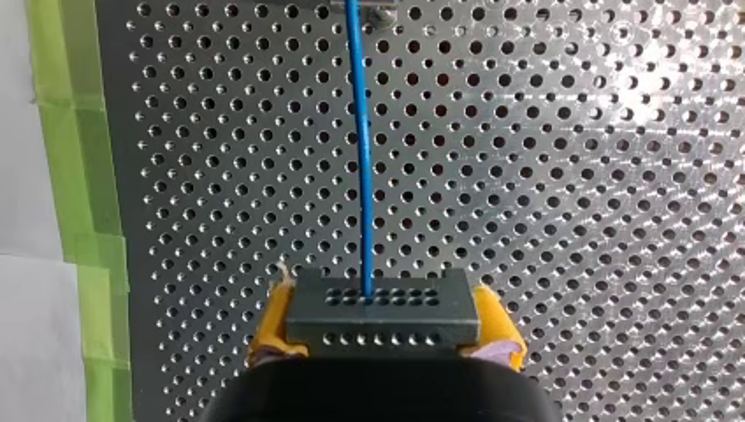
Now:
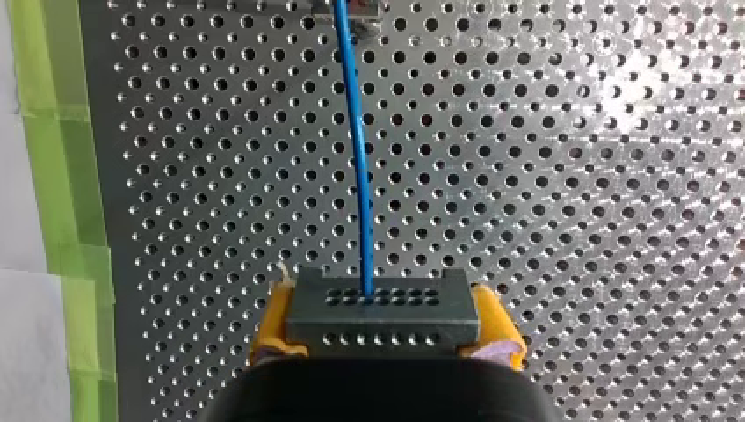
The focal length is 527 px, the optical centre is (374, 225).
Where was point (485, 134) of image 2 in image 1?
[500, 125]
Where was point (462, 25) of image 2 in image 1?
[478, 14]
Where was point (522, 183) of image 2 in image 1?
[537, 175]
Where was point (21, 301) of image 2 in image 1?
[37, 289]
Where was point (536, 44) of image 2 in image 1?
[552, 34]
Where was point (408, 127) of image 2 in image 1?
[422, 117]
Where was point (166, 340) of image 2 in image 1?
[179, 329]
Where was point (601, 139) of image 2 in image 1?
[617, 131]
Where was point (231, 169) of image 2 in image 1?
[244, 159]
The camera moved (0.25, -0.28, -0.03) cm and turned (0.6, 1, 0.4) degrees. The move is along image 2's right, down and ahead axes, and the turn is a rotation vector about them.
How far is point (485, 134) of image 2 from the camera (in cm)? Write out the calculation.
Same point in image 1: (500, 125)
Lens distortion: small
With the camera's turn undone = (500, 125) rotated by (-0.6, -1, -0.4) degrees = (489, 130)
Disparity in x = 489 - 485 = 4 px, too small to triangulate
Depth ≈ 35.7 cm
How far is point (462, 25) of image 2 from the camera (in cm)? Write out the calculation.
Same point in image 1: (478, 14)
Lens distortion: small
With the camera's turn undone = (478, 14) rotated by (-0.6, -1, -0.4) degrees = (467, 20)
Disparity in x = 467 - 462 = 5 px, too small to triangulate
Depth ≈ 34.7 cm
